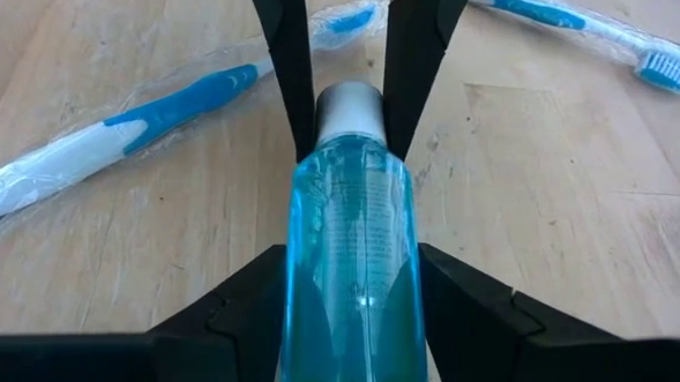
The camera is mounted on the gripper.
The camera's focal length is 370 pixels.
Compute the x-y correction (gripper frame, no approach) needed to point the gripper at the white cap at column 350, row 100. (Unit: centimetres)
right 0.1 cm / up 4.3 cm
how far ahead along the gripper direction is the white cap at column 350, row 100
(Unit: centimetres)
1.7 cm
